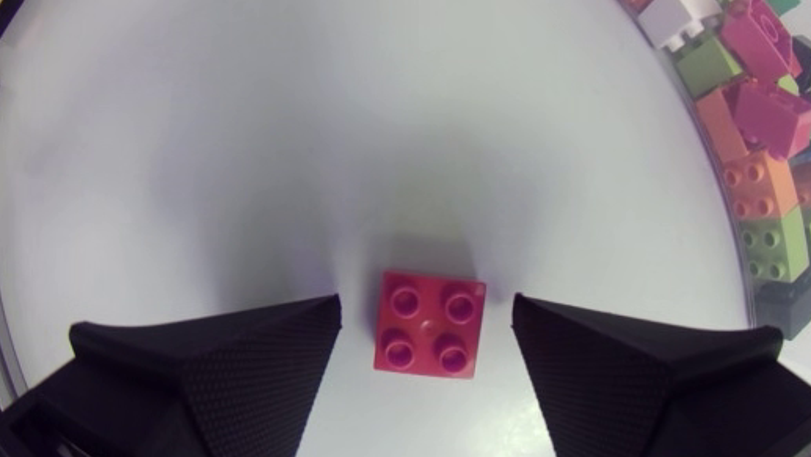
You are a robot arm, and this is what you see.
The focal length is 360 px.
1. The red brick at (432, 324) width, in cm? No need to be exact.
3 cm
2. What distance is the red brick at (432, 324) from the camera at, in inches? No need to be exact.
4 in
